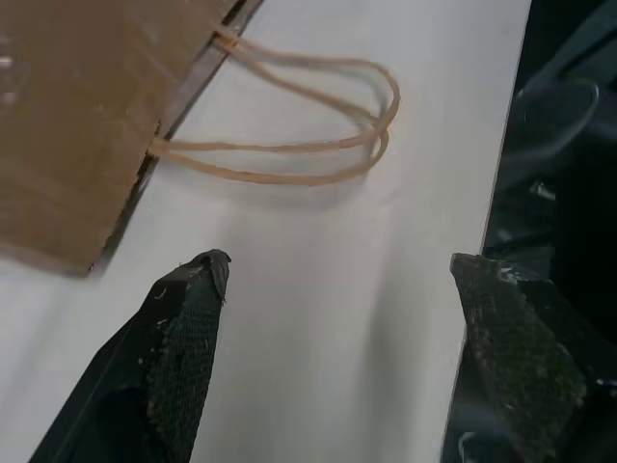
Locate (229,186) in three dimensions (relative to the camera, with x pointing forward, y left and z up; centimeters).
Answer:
(16.0, 3.3, 2.0)

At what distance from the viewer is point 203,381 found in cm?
8.4

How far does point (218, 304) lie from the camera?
0.096 metres

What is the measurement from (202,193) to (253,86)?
0.062 meters

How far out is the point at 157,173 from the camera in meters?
0.163

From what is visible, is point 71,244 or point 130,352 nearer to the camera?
point 130,352

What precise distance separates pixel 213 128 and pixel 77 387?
13.4 cm

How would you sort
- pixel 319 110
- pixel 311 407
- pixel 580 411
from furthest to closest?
1. pixel 319 110
2. pixel 311 407
3. pixel 580 411

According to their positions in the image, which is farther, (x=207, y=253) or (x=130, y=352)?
(x=207, y=253)

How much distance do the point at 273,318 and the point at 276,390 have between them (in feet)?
0.081

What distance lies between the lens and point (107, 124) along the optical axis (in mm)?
144

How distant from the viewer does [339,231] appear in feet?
0.507

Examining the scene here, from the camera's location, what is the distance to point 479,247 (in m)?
0.154

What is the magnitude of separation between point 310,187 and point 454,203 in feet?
0.201

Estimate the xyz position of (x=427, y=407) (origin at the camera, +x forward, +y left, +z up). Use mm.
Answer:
(131, -41, -60)

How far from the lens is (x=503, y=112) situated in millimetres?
181

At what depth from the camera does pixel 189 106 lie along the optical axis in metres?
0.176

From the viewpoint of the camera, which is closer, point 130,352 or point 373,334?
point 130,352

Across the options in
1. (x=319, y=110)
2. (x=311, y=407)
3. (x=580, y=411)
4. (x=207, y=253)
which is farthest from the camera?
(x=319, y=110)

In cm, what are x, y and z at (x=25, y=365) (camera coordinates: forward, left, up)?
(13.5, 10.2, -4.7)

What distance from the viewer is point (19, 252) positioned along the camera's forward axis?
13.2 cm

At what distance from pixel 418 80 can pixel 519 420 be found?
0.160m

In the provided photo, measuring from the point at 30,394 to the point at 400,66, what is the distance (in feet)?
0.684
